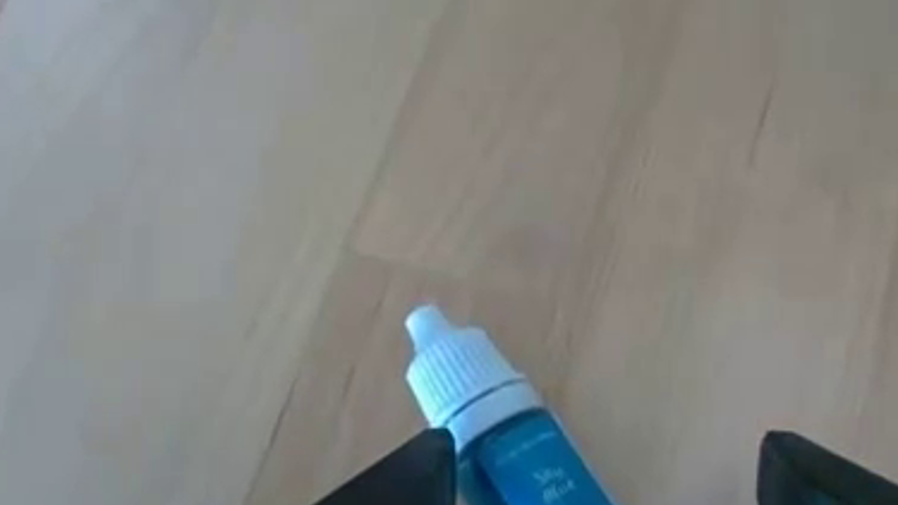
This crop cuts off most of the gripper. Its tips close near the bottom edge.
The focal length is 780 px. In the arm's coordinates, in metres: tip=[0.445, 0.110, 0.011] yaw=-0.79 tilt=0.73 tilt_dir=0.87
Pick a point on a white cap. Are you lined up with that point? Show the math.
White cap: pixel (472, 388)
Spot straight below the gripper: (617, 487)
Error right in the picture ~ -0.021 m
Error up in the picture ~ 0.014 m
Picture right, in the arm's axes = (cos(yaw), sin(yaw)) = (cos(-0.79), sin(-0.79)) = (0.704, -0.710)
Picture up, in the arm's axes = (-sin(yaw), cos(yaw)) = (0.710, 0.704)
Move = error right * picture right + error up * picture up = -0.021 * (0.704, -0.710) + 0.014 * (0.710, 0.704) = (-0.005, 0.025) m
Target = tip + move = (0.445, 0.110) + (-0.005, 0.025) = (0.440, 0.135) m
Distance to move = sqrt((-0.005)**2 + 0.025**2) = 0.025 m
Lined up (within 0.02 m)? 0.025 >= 0.02, so no
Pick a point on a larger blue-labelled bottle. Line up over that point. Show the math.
Larger blue-labelled bottle: pixel (535, 496)
Spot straight below the gripper: (617, 487)
Error right in the picture ~ -0.012 m
Error up in the picture ~ -0.002 m
Picture right, in the arm's axes = (cos(yaw), sin(yaw)) = (cos(-0.79), sin(-0.79)) = (0.704, -0.710)
Picture up, in the arm's axes = (-sin(yaw), cos(yaw)) = (0.710, 0.704)
Move = error right * picture right + error up * picture up = -0.012 * (0.704, -0.710) + (-0.002) * (0.710, 0.704) = (-0.010, 0.007) m
Target = tip + move = (0.445, 0.110) + (-0.010, 0.007) = (0.435, 0.117) m
Distance to move = sqrt((-0.010)**2 + 0.007**2) = 0.012 m
Lined up before moving (within 0.02 m)? 0.012 < 0.02, so yes
